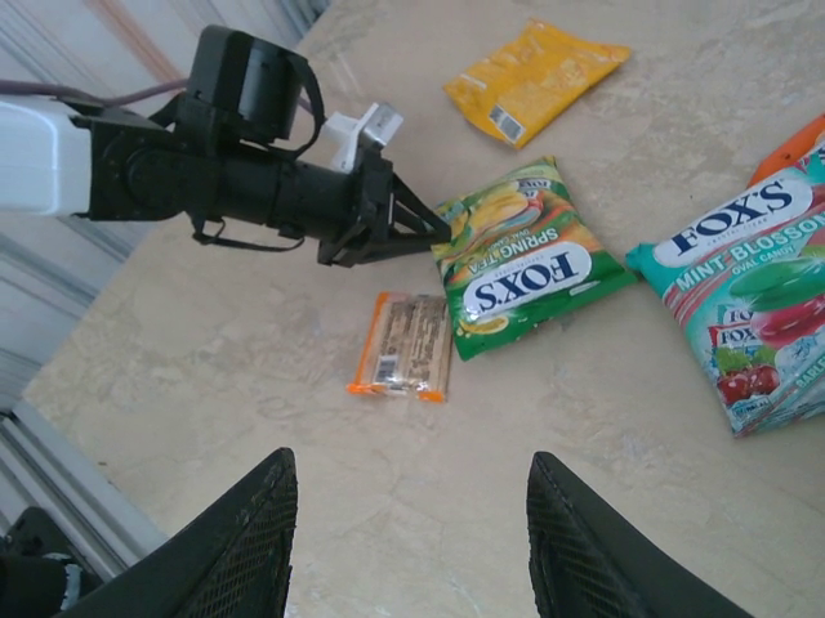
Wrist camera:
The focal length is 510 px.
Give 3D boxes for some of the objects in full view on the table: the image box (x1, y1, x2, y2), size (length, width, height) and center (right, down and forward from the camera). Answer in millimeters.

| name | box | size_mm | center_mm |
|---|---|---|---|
| green candy bag | [433, 157, 636, 360] | [141, 134, 35] | [81, -43, 411] |
| clear orange biscuit packet | [348, 292, 451, 403] | [92, 74, 16] | [-3, 29, 418] |

